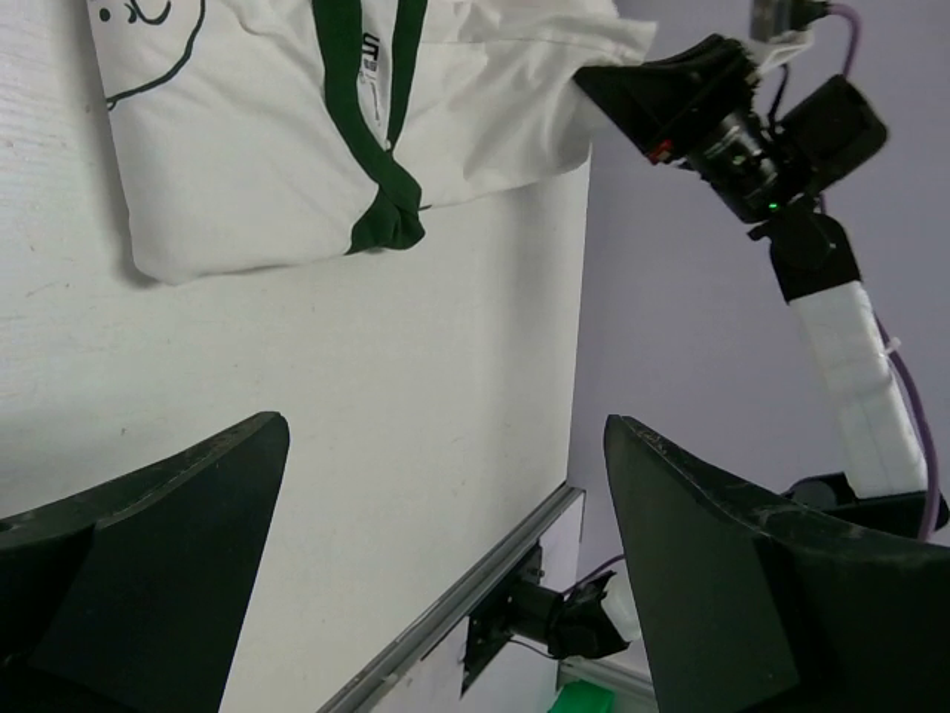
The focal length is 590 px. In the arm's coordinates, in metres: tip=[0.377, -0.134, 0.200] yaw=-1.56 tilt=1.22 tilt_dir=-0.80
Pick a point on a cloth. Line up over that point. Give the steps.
Cloth: pixel (288, 132)
Going straight down, the gripper lands at: (49, 366)
Gap right in the image ≈ 0.097 m
Gap up in the image ≈ 0.102 m
Image right, in the arm's axes = (cos(yaw), sin(yaw)) = (cos(-1.56), sin(-1.56)) = (0.011, -1.000)
Image up, in the arm's axes = (-sin(yaw), cos(yaw)) = (1.000, 0.011)
Move = gap right × image right + gap up × image up = 0.097 × (0.011, -1.000) + 0.102 × (1.000, 0.011) = (0.103, -0.096) m
Goal = tip + move = (0.377, -0.134) + (0.103, -0.096) = (0.480, -0.230) m
Length of the move = √(0.103² + (-0.096)²) = 0.141 m
Already lined up (within 0.02 m)? 0.141 ≥ 0.02, so no
